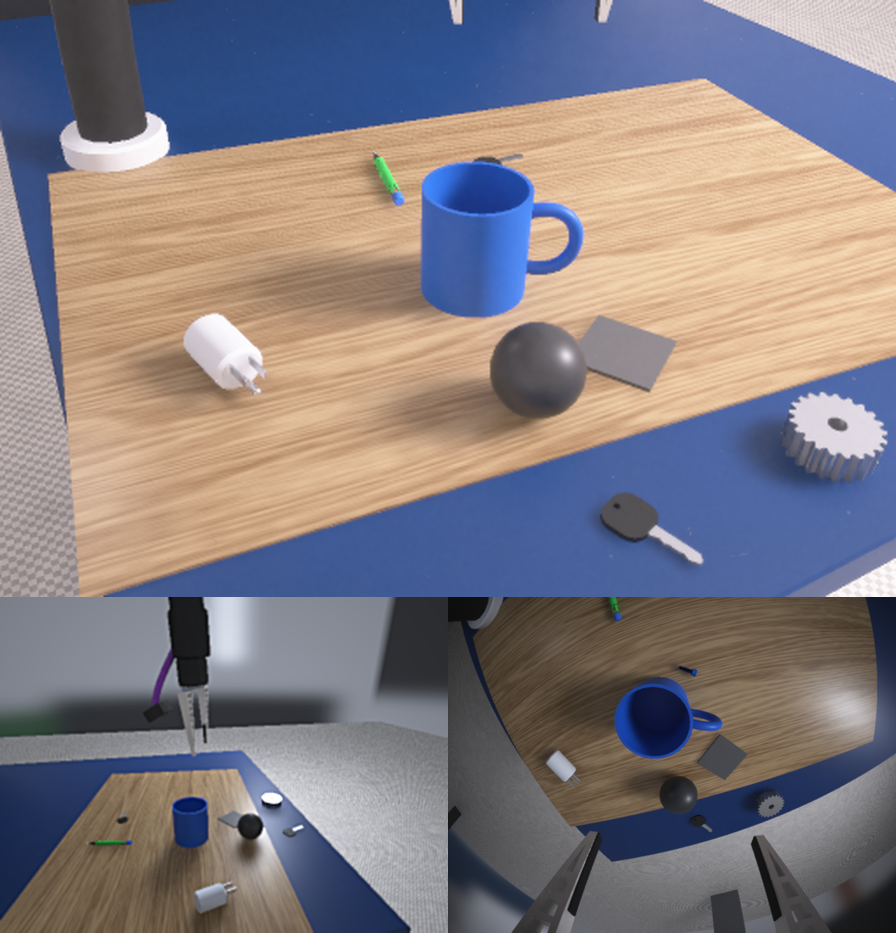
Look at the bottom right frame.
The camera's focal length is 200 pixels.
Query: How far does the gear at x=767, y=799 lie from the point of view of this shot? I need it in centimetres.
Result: 30.7 centimetres.
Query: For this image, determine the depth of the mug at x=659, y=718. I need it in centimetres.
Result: 25.7 centimetres, roughly.
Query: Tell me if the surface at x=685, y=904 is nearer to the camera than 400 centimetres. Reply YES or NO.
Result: YES.
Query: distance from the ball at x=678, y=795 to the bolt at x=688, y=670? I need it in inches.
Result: Looks like 6.3 inches.
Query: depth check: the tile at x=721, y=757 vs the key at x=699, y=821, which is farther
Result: That's the key.
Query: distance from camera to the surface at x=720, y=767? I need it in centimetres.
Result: Roughly 29.4 centimetres.
